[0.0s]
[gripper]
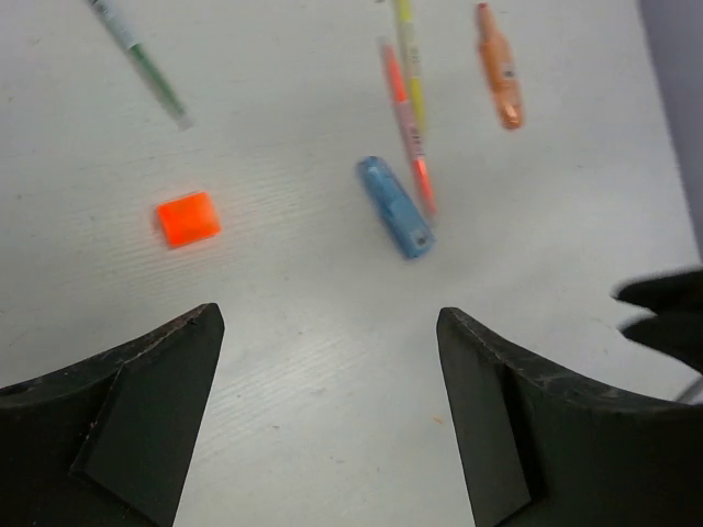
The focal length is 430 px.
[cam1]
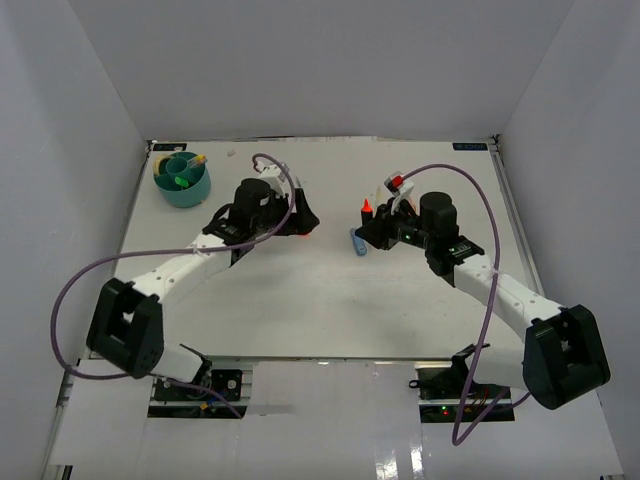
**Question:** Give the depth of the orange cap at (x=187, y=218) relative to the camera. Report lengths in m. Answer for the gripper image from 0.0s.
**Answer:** 0.261

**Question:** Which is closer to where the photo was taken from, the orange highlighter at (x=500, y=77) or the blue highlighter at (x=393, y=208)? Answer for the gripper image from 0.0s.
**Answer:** blue highlighter

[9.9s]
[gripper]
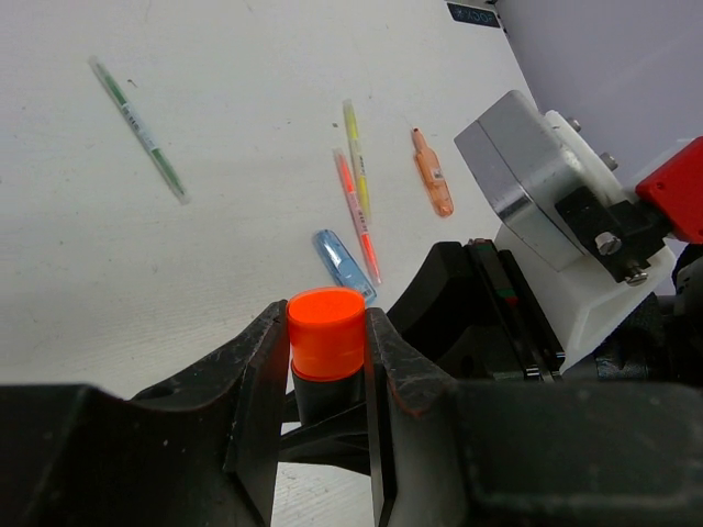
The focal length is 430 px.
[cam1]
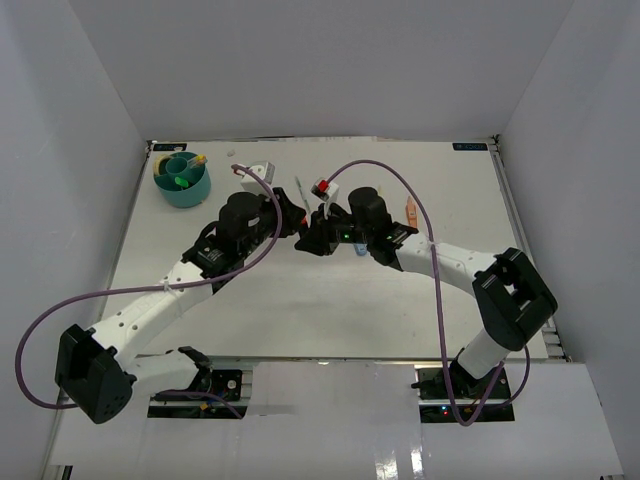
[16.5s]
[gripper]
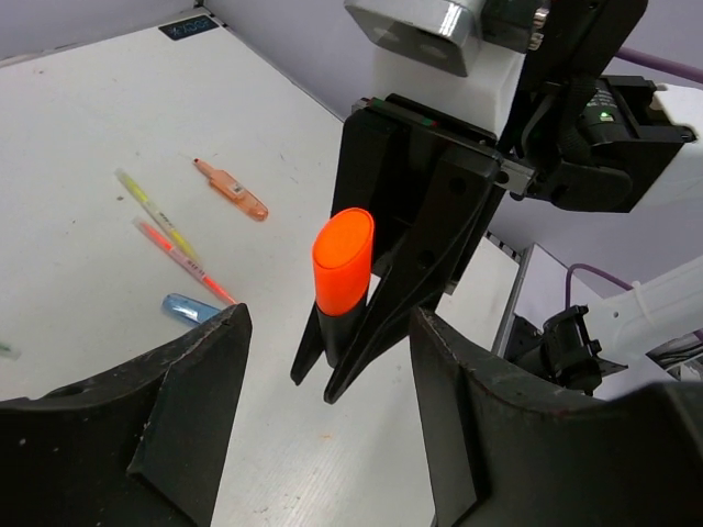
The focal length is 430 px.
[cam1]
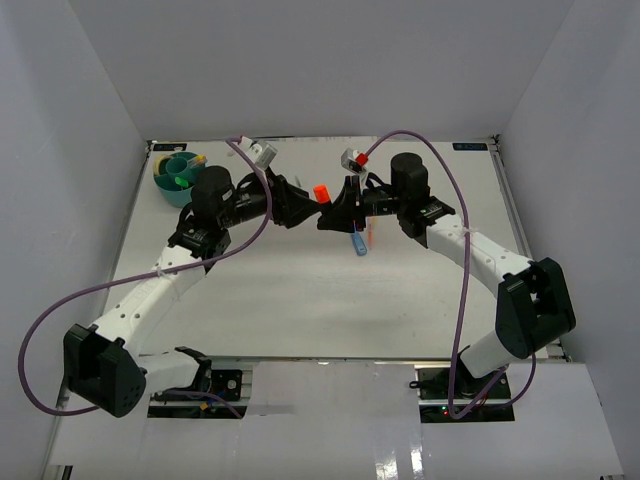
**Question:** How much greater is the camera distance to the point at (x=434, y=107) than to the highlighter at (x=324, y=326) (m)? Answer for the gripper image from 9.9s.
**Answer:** 0.433

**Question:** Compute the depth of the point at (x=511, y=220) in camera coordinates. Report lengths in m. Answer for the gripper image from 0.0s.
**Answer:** 0.403

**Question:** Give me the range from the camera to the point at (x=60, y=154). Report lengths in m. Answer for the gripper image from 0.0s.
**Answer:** 0.242

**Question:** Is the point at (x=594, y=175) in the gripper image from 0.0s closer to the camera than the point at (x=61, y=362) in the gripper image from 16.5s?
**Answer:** No.

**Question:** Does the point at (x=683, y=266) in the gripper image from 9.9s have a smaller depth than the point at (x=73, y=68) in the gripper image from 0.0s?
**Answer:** Yes.

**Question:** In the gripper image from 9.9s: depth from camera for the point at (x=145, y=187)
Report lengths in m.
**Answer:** 0.368

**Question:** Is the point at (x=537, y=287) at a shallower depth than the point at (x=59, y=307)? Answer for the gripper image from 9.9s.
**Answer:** Yes.

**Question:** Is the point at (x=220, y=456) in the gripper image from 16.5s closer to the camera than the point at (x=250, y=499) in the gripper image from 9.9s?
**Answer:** No.

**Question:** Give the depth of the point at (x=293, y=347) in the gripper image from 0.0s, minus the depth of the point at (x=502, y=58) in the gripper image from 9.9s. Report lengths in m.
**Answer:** -0.382

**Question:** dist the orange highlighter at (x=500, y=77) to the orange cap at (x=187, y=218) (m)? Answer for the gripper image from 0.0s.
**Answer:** 0.320

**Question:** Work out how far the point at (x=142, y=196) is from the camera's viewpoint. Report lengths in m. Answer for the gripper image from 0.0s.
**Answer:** 0.261

